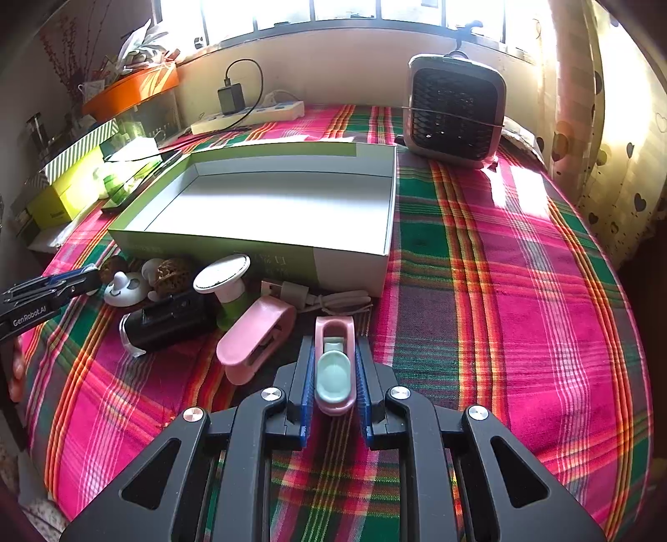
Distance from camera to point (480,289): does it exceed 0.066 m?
Yes
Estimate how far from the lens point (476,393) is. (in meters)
0.107
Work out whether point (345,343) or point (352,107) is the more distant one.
point (352,107)
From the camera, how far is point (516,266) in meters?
0.157
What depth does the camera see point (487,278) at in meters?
0.153
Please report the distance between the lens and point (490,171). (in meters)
0.256
